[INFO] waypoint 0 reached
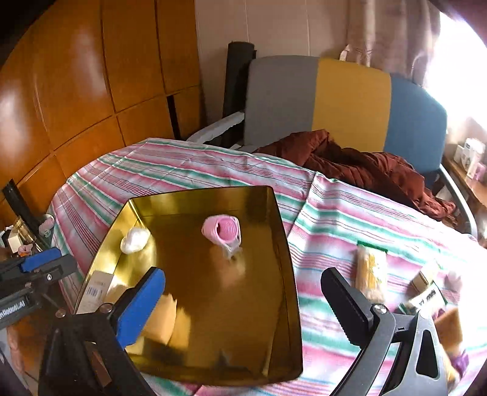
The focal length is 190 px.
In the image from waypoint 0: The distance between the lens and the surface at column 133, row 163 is 55.8 centimeters.
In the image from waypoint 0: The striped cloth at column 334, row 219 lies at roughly 31.1 centimeters from the camera.
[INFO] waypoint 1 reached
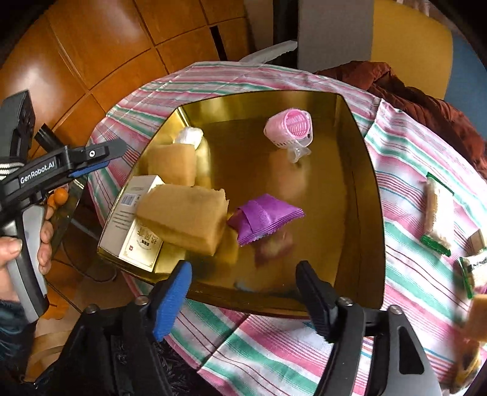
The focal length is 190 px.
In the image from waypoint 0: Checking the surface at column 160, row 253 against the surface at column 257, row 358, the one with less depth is the surface at column 257, row 358.
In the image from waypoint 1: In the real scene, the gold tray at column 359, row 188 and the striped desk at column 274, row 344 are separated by 17.5 centimeters, point to point.
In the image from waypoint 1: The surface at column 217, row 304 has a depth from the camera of 11.7 centimeters.
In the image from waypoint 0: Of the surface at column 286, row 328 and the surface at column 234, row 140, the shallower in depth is the surface at column 286, row 328.
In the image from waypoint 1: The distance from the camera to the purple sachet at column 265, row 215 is 15.1 centimeters.
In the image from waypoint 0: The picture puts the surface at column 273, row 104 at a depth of 83.7 centimeters.
